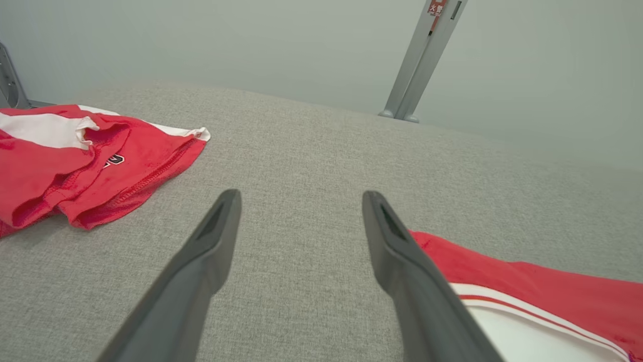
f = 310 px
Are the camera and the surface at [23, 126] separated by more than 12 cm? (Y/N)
Y

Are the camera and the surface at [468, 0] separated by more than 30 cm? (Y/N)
Y

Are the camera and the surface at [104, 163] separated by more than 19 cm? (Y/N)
Y

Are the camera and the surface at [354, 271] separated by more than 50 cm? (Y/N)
N

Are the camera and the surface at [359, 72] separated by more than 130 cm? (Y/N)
N

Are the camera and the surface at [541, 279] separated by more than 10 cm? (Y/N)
Y

